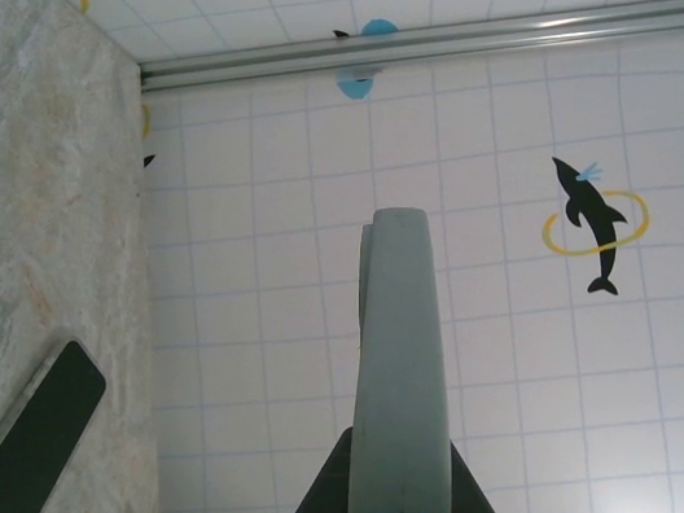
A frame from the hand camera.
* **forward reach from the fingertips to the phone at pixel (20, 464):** 0.201 metres
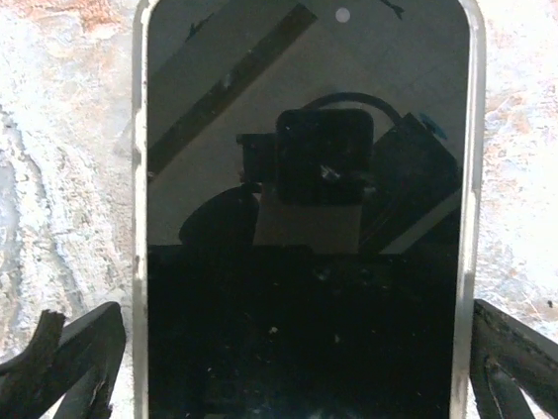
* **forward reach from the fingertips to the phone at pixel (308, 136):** 0.018 metres
